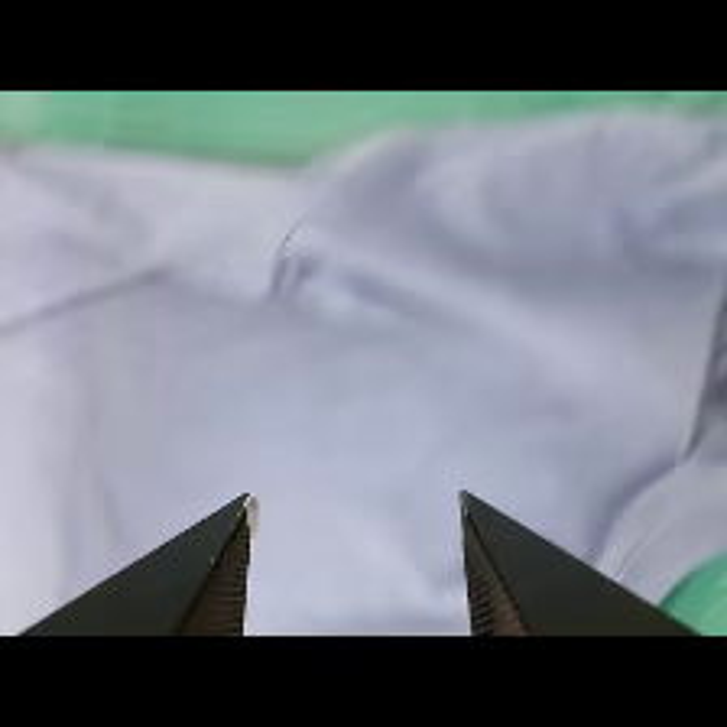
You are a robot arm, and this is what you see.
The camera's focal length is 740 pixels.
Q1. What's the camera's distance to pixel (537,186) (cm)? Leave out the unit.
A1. 32.1

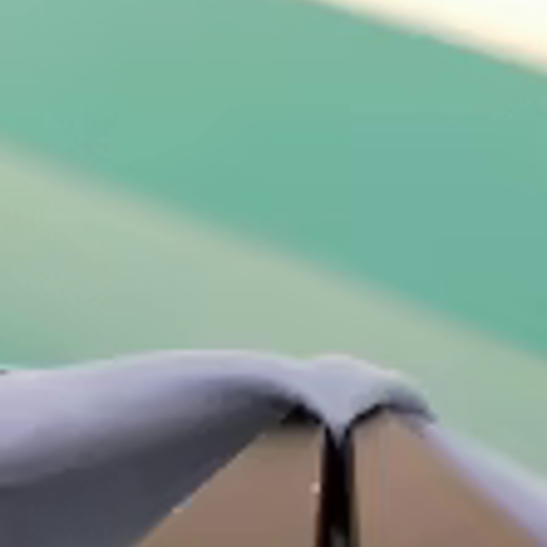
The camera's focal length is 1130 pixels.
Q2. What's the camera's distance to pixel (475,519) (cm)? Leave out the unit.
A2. 12.2

